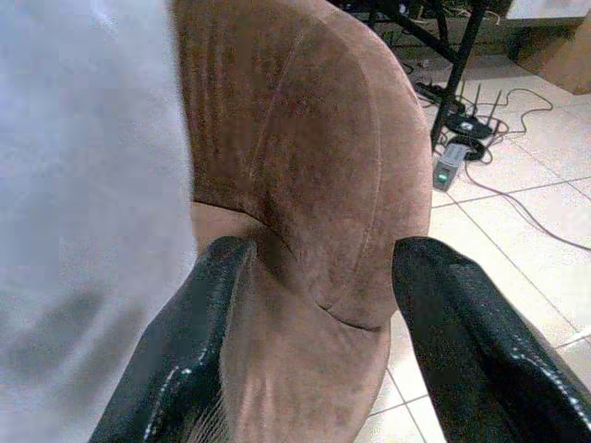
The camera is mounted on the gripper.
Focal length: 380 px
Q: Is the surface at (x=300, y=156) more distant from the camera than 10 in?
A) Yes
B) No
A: A)
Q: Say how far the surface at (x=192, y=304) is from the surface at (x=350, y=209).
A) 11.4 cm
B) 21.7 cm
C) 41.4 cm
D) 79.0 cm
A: C)
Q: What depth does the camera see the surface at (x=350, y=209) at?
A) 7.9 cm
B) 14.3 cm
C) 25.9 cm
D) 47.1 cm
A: D)
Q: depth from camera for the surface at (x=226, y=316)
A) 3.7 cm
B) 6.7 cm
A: B)
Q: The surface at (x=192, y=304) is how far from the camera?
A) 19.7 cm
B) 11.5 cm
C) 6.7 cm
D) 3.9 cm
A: C)
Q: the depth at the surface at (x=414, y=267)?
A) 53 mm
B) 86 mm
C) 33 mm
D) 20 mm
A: B)
